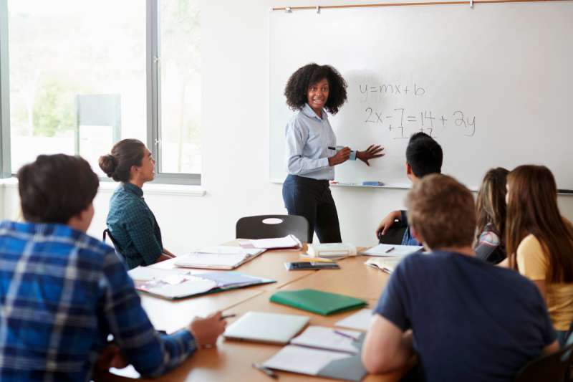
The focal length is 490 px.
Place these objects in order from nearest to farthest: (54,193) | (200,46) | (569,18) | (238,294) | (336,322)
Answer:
(54,193)
(336,322)
(238,294)
(569,18)
(200,46)

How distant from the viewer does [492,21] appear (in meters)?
3.26

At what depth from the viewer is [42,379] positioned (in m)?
1.03

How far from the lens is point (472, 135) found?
3365mm

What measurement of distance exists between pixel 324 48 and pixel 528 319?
2.85 metres

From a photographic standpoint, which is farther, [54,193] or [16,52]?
[16,52]

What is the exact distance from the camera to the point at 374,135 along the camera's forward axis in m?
3.55

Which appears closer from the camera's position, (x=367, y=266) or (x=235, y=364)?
(x=235, y=364)

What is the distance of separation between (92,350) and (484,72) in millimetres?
3062

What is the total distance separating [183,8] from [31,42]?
5.22 feet

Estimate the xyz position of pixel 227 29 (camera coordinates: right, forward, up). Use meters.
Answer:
(-0.46, 3.81, 1.26)

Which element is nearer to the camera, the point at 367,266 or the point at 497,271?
the point at 497,271

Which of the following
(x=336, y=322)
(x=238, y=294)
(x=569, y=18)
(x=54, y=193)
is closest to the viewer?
(x=54, y=193)

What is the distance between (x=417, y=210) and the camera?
3.82 ft

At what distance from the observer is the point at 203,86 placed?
154 inches

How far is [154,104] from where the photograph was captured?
4.22m

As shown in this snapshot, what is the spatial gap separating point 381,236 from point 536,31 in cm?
172

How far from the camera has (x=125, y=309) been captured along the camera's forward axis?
1.06 metres

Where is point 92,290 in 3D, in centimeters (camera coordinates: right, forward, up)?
(-41, 103, -21)

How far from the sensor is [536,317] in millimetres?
1105

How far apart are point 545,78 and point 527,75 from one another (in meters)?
0.11

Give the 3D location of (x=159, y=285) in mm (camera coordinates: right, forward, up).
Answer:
(-466, 1803, -347)

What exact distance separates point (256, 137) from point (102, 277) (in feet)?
9.36
